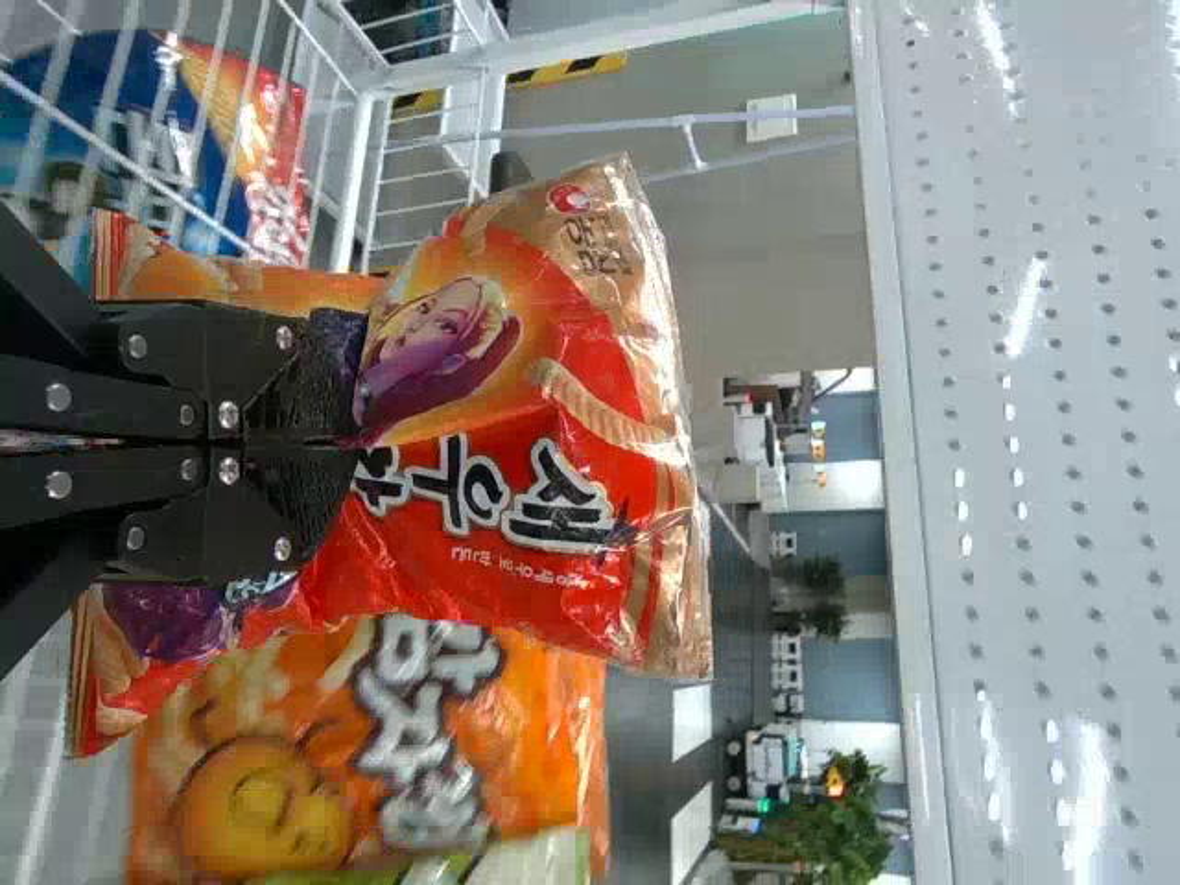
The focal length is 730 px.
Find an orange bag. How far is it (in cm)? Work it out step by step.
Pixel: (375, 738)
Edges: (133, 755), (603, 740)
Size in pixels = sqrt((603 - 133)**2 + (755 - 740)**2) = 470 px
Actual size ~ 21.0 cm
Distance = focal length * actual size / size in pixels = 730 * 21.0 / 470 = 32.6 cm
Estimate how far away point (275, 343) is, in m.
0.138
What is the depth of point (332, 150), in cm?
51.1
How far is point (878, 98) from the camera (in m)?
0.404
